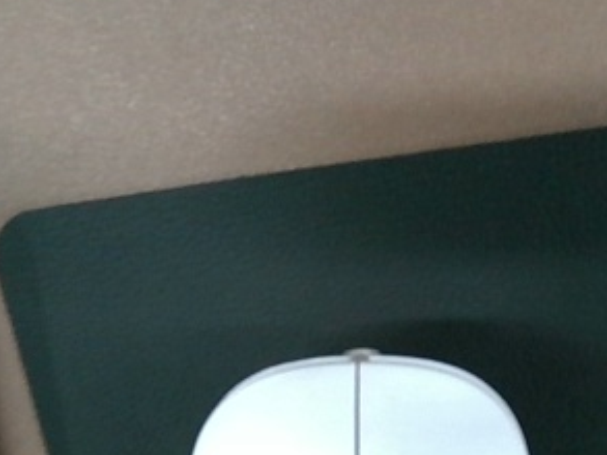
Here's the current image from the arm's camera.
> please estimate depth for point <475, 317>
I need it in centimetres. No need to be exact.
16 cm
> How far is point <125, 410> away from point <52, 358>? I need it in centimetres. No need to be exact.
2 cm
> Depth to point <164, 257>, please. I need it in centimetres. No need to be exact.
17 cm
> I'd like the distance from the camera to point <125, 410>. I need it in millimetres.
176 mm
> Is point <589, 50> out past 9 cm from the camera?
yes
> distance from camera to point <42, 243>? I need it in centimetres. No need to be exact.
17 cm
